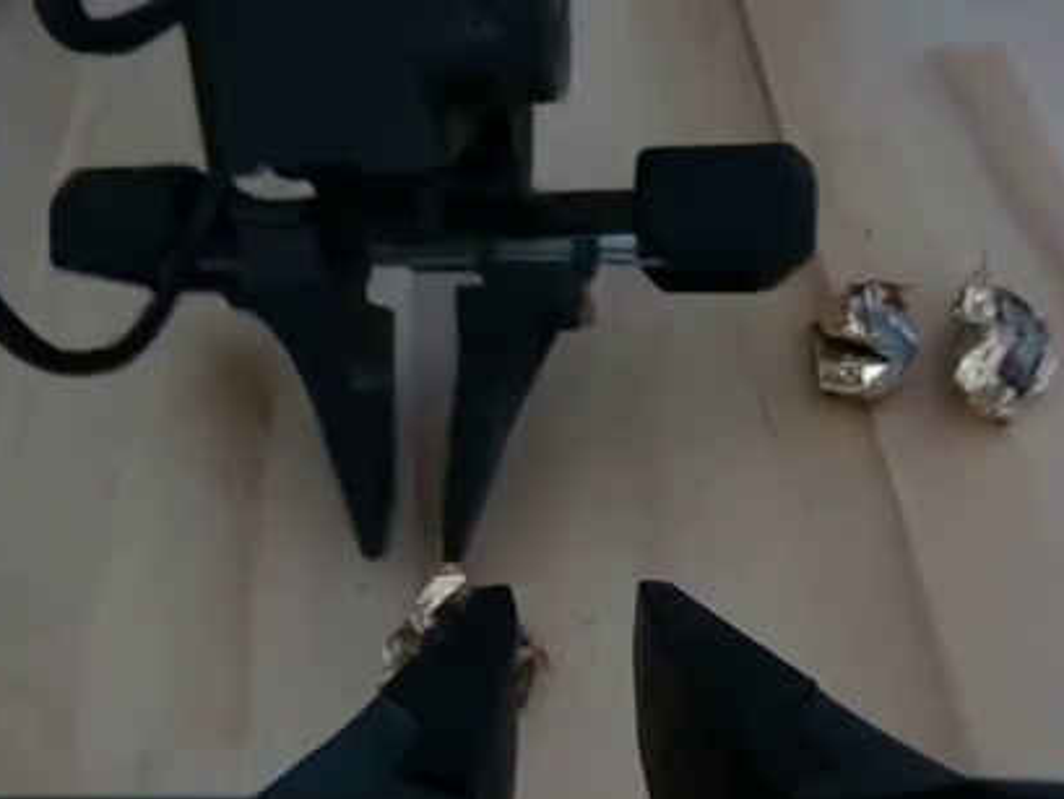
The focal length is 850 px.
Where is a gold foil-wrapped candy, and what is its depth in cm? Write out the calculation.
Position in the image: (1005, 342)
Opposite edges: (953, 309), (1038, 394)
Size in pixels = √((1038 - 953)² + (394 - 309)²) = 120 px
True size ≈ 3.4 cm
Distance = focal length × true size / size in pixels = 850 × 3.4 / 120 = 24.1 cm
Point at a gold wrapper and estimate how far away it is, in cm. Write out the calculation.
Position in the image: (867, 342)
Opposite edges: (866, 282), (866, 399)
Size in pixels = 399 - 282 = 117 px
True size ≈ 3.6 cm
Distance = focal length × true size / size in pixels = 850 × 3.6 / 117 = 26.2 cm
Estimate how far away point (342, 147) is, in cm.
15.3
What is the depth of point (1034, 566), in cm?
23.0
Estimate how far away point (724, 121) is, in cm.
31.5
